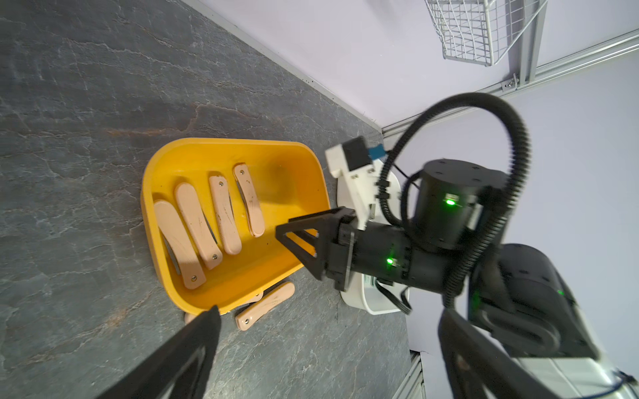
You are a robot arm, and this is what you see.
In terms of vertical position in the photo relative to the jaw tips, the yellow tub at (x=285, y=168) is further up.
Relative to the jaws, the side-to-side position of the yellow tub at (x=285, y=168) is 6.5 centimetres left.
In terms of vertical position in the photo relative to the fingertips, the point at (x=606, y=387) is further down.
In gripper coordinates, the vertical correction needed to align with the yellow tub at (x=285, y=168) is 4.9 centimetres down.
